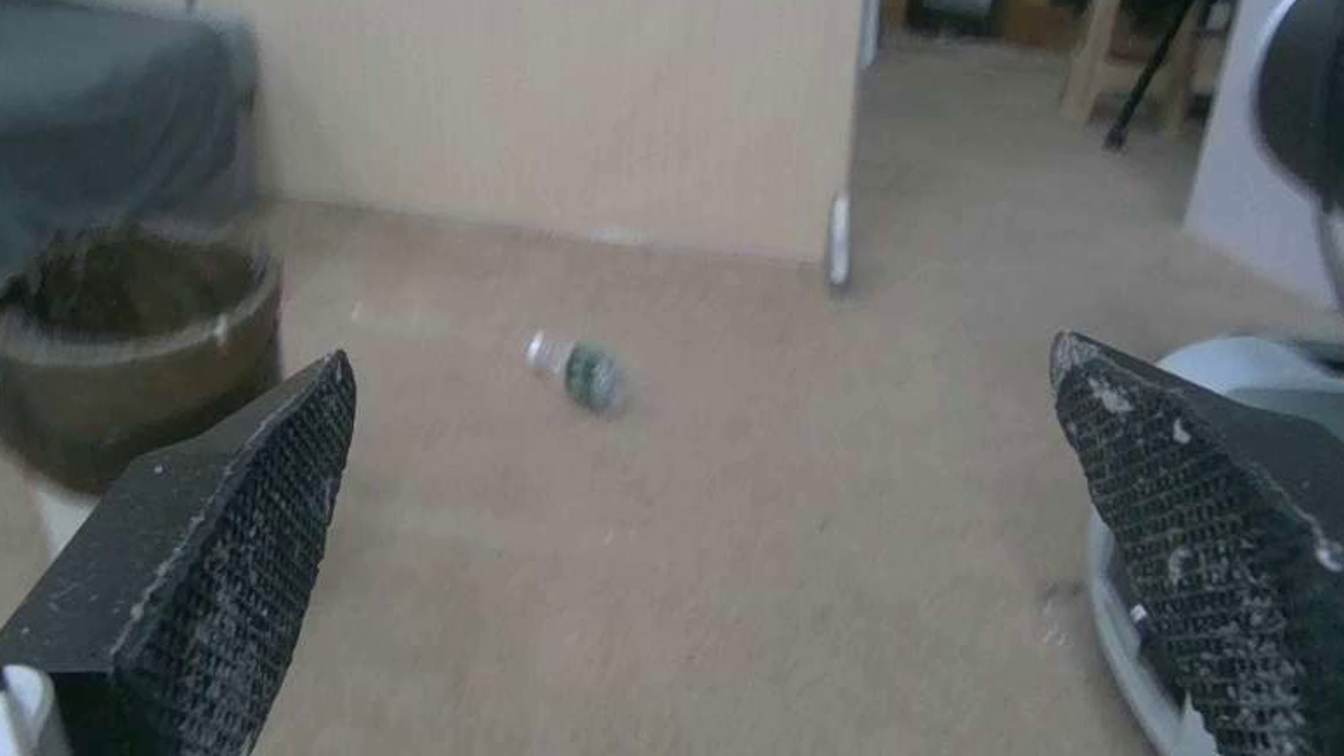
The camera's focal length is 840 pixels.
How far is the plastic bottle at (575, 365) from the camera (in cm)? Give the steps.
Real span ≈ 15.4 cm
Edges: (535, 333), (620, 402)
Apparent span = √((620 − 535)² + (402 − 333)²) = 109 px
Distance = focal length × real span / apparent span = 840 × 15.4 / 109 = 118.7 cm
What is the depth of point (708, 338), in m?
1.35
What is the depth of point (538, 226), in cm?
166.9
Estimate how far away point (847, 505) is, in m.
1.02
